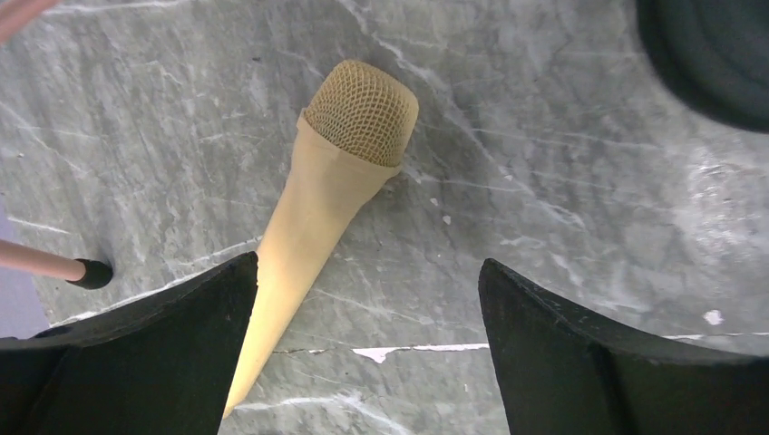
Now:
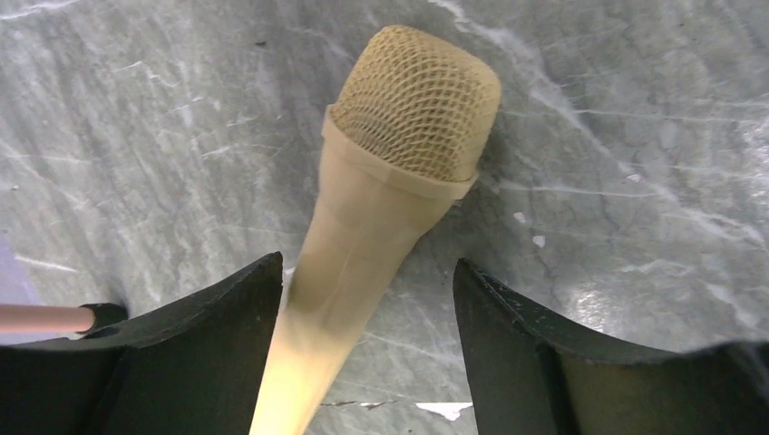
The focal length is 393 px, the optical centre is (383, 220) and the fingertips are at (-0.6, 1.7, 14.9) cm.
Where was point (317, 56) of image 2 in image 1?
[298, 73]
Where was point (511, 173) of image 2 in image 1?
[429, 169]
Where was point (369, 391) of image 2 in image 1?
[316, 340]
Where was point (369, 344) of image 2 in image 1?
[319, 299]
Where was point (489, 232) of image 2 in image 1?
[413, 212]
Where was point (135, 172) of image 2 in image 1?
[138, 149]
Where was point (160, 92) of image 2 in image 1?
[170, 87]
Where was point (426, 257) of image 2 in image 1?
[367, 229]
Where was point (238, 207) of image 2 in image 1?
[224, 183]
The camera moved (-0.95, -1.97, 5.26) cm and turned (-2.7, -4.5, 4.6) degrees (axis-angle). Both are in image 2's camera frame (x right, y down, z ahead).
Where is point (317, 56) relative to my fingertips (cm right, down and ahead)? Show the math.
In image 1: (298, 73)
Lens distortion: small
With the camera's turn undone = (298, 73) rotated by (2.7, 4.5, -4.6) degrees = (316, 60)
Parallax in y = 60 - 56 = 4 px, too small to triangulate
Estimated depth ≈ 14.9 cm
Right of the camera = (x - centre x) * depth / focal length = (317 - 383) * 14.9 / 393 = -2.5 cm
Down from the camera = (y - centre y) * depth / focal length = (56 - 220) * 14.9 / 393 = -6.2 cm
Offset = (right, down, depth) - fingertips = (-2.5, -6.2, 14.9) - (-0.6, 1.7, 14.9) = (-1.9, -7.9, 0.0) cm
Between the fingers? no
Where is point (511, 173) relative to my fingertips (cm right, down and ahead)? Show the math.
In image 1: (429, 169)
Lens distortion: small
With the camera's turn undone = (429, 169) rotated by (2.7, 4.5, -4.6) degrees = (456, 144)
Parallax in x = 456 - 511 = -55 px
Pixels from centre = 456 - 383 = 73 px
Depth = (focal length * move right - pixels from centre * move ahead) / parallax = (393 * (-0.95) - 73 * 5.26) / (-55) = (-373.35 - 383.98) / (-55) = -757.33 / (-55) = 13.8 cm
Right of the camera = (x - centre x) * depth / focal length = (511 - 383) * 13.8 / 393 = 4.5 cm
Down from the camera = (y - centre y) * depth / focal length = (173 - 220) * 13.8 / 393 = -1.7 cm
Offset = (right, down, depth) - fingertips = (4.5, -1.7, 13.8) - (-0.6, 1.7, 14.9) = (5.1, -3.4, -1.1) cm
Between the fingers? no
